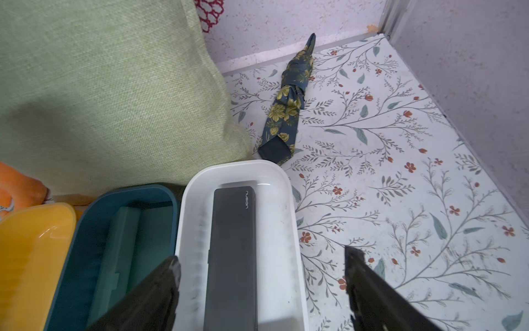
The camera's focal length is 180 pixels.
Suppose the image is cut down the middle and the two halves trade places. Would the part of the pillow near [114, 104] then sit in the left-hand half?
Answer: no
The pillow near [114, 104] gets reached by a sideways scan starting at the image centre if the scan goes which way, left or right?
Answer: left
